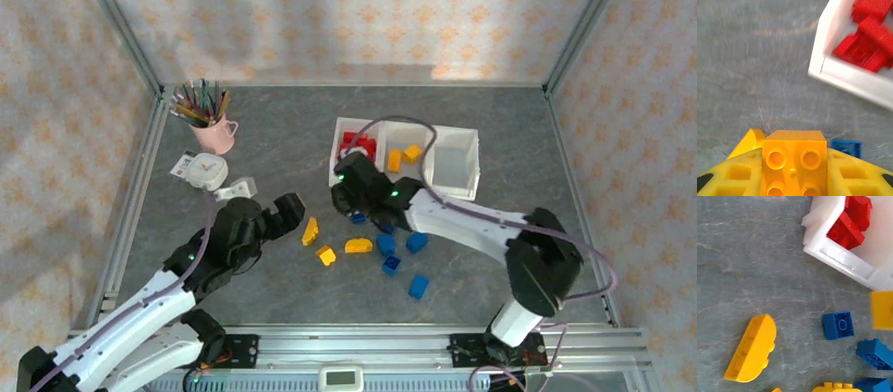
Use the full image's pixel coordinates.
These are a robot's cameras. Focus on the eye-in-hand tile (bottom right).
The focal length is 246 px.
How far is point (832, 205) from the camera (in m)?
0.286
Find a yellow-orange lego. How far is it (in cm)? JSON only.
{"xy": [887, 306], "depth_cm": 21.1}
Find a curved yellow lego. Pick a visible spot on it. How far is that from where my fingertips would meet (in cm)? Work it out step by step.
Where the fingertips would meet: pixel (802, 357), depth ≈ 9.4 cm
Curved yellow lego: pixel (752, 347), depth ≈ 21.9 cm
Forward = object depth - fingertip depth = 21.9 - 9.4 = 12.5 cm
Right of the fingertips ≈ -4.3 cm
Down from the fingertips ≈ 3.8 cm
Straight-line distance = √(forward² + right² + down²) = √(12.5² + (-4.3)² + 3.8²) = 13.8 cm
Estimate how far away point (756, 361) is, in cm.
21.7
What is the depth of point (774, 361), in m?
0.261
